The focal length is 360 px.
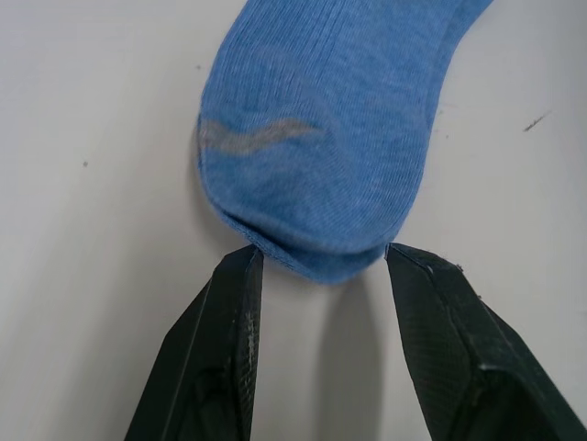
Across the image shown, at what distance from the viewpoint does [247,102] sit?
4.25 inches

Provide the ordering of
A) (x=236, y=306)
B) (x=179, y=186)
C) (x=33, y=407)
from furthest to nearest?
1. (x=179, y=186)
2. (x=33, y=407)
3. (x=236, y=306)

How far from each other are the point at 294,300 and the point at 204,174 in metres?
0.044

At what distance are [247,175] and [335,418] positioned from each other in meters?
0.069

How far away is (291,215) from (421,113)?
71mm

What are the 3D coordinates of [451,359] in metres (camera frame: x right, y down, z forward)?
(0.028, 0.025, 0.063)

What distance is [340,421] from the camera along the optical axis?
0.097 meters

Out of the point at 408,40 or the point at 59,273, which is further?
the point at 408,40

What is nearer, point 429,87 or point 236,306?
point 236,306

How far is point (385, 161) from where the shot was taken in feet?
0.394

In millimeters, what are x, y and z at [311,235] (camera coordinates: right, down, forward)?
(5, 4, 93)

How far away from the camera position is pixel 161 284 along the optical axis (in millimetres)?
104

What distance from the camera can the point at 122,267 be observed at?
0.105 metres

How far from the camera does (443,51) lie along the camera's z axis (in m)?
0.151

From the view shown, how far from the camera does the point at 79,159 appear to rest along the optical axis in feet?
0.383

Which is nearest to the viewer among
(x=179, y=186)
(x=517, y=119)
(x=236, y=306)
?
(x=236, y=306)

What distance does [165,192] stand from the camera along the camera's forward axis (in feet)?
0.379

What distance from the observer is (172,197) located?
11.5 cm

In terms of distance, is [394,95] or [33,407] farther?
[394,95]

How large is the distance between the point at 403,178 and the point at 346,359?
59 millimetres

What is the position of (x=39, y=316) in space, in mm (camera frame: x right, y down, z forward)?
(-69, 27, 98)

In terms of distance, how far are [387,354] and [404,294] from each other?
0.029 metres

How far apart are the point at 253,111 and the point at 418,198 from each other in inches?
2.48
